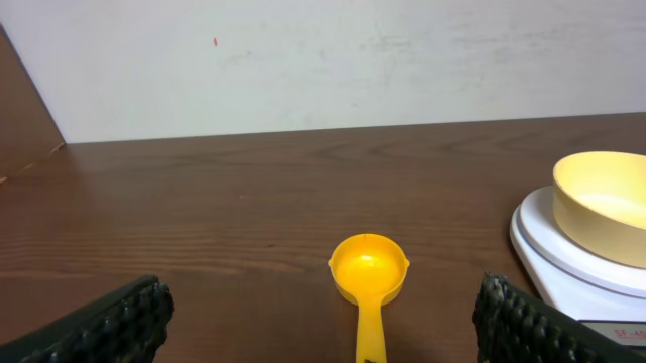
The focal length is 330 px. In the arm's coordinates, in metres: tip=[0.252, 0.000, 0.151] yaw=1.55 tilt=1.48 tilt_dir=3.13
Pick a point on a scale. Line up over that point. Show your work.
Scale: at (593, 287)
Spot straight below the gripper: below the image
Gap right in the image: about 0.199 m
Gap up in the image: about 0.110 m
Image right, in the arm's axes = (cos(yaw), sin(yaw)) = (cos(1.55), sin(1.55)) = (0.021, 1.000)
Image up, in the arm's axes = (-sin(yaw), cos(yaw)) = (-1.000, 0.021)
Move = gap right * image right + gap up * image up = 0.199 * (0.021, 1.000) + 0.110 * (-1.000, 0.021) = (-0.106, 0.201) m
New position = tip + move = (0.252, 0.000) + (-0.106, 0.201) = (0.146, 0.201) m
Distance to move = sqrt((-0.106)^2 + 0.201^2) = 0.227 m
Lined up before the move (within 0.02 m)? 0.227 >= 0.02, so no
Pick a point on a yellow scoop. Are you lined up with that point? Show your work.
Yellow scoop: at (368, 262)
Spot straight below the gripper: below the image
Gap right in the image: about 0.030 m
Gap up in the image: about 0.162 m
Image right, in the arm's axes = (cos(yaw), sin(yaw)) = (cos(1.55), sin(1.55)) = (0.021, 1.000)
Image up, in the arm's axes = (-sin(yaw), cos(yaw)) = (-1.000, 0.021)
Move = gap right * image right + gap up * image up = 0.030 * (0.021, 1.000) + 0.162 * (-1.000, 0.021) = (-0.161, 0.033) m
New position = tip + move = (0.252, 0.000) + (-0.161, 0.033) = (0.091, 0.033) m
Distance to move = sqrt((-0.161)^2 + 0.033^2) = 0.164 m
Lined up (within 0.02 m)? 0.164 >= 0.02, so no
